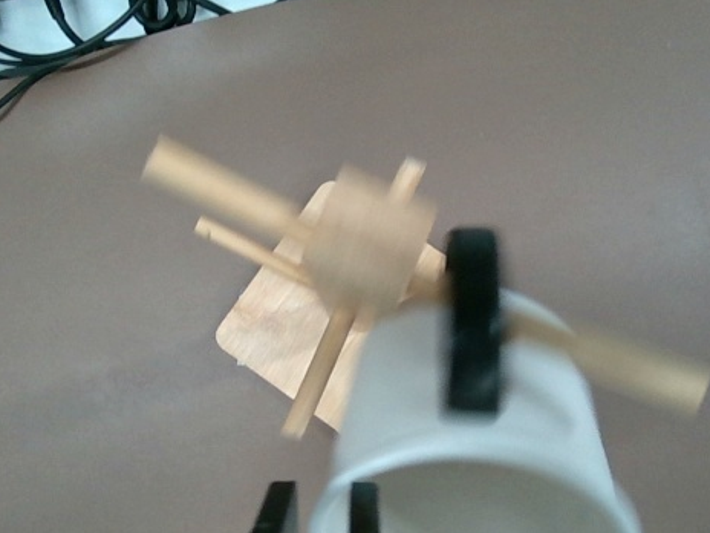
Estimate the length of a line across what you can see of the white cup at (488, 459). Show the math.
Physical size ≈ 8.2 cm
Endpoints: (335, 449), (608, 468)
Apparent size = √((608 − 335)² + (468 − 449)²) = 274 px
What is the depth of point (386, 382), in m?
0.19
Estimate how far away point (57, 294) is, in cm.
46.4
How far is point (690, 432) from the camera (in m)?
0.47
